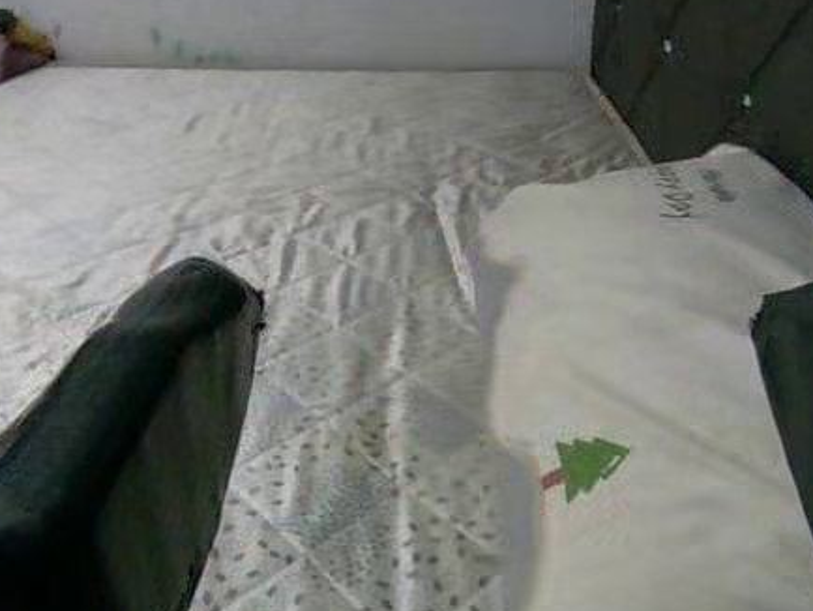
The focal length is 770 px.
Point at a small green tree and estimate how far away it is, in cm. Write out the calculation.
Location: (587, 463)
Edges: (557, 474), (627, 449)
Size in pixels = √((627 - 557)² + (474 - 449)²) = 74 px
Physical size ≈ 4.5 cm
Distance from the camera = focal length × physical size / size in pixels = 770 × 4.5 / 74 = 46.8 cm
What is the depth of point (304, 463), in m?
0.596
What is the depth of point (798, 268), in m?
0.516
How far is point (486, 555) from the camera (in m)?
0.529
